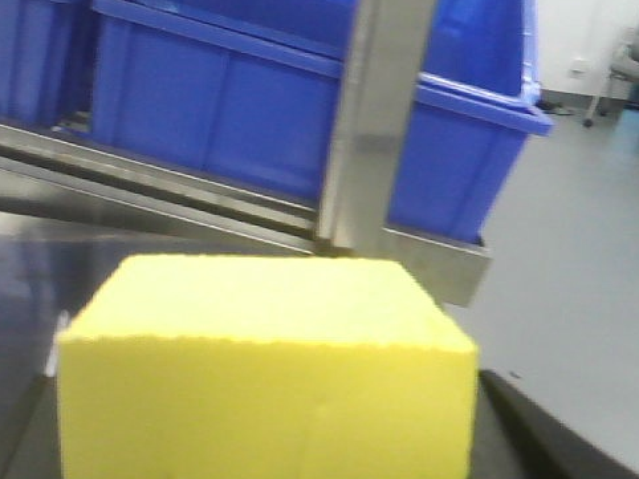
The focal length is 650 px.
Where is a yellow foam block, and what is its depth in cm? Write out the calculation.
Location: (263, 434)
Edge pixels: (58, 416), (473, 416)
Apparent size = 473 - 58 = 415 px
Real size ~ 5.1 cm
Depth = focal length * real size / apparent size = 650 * 5.1 / 415 = 8.0 cm
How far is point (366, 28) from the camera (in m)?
0.569
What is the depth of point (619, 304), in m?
2.394
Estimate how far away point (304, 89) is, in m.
0.669
